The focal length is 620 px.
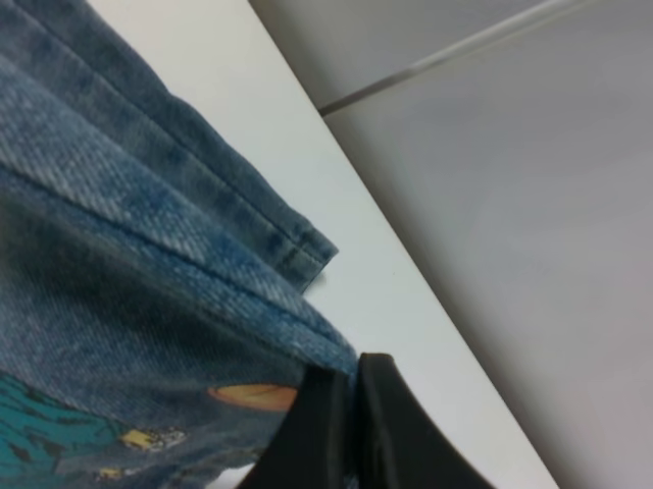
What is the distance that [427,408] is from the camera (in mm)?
367

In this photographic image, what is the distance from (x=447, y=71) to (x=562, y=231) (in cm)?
9.8

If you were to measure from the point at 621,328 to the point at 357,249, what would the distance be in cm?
14.4

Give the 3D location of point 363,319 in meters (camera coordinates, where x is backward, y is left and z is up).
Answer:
(-0.342, -0.019, -0.041)

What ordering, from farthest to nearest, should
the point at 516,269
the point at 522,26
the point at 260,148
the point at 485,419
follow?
the point at 485,419 > the point at 516,269 > the point at 260,148 > the point at 522,26

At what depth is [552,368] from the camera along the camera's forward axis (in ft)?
1.25

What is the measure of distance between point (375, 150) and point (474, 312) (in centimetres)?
12.3

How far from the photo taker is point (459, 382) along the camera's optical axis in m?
0.38

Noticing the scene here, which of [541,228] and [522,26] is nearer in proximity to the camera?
[522,26]

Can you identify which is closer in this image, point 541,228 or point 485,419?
point 541,228

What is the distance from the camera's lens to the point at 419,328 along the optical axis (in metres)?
0.37

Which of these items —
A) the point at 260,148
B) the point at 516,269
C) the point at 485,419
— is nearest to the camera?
the point at 260,148

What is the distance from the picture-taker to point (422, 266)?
1.278ft

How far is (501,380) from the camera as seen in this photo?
42.0 cm

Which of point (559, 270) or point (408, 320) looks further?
point (408, 320)

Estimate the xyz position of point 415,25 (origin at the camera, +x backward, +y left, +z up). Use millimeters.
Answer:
(-273, -38, 96)

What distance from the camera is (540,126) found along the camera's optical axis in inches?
10.92

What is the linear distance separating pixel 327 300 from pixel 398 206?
7.7cm

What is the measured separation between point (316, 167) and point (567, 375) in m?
0.20

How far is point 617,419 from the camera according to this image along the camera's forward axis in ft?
1.23

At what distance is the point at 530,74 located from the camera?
264 millimetres

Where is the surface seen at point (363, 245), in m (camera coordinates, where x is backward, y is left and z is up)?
(-0.346, -0.019, 0.001)

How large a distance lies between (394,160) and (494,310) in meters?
0.11
